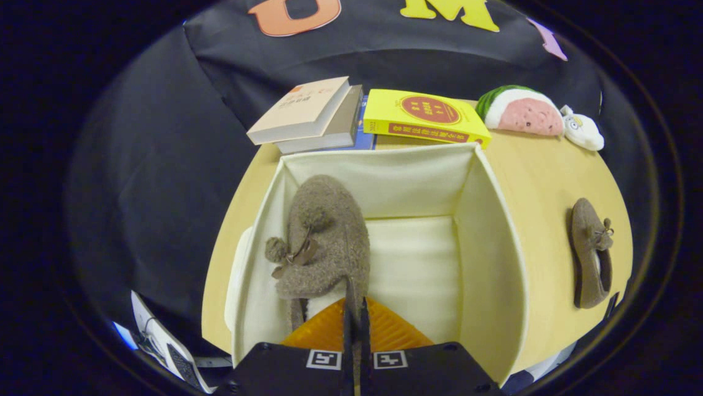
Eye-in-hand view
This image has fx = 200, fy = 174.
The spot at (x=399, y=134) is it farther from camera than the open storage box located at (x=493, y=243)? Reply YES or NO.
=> YES
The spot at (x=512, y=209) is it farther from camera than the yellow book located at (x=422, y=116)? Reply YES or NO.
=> NO
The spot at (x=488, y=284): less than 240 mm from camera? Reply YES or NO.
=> YES
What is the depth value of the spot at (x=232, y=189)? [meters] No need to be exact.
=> 0.73 m
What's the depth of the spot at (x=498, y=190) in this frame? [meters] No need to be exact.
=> 0.12 m
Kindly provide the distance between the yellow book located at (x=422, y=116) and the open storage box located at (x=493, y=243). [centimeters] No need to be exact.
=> 33 cm
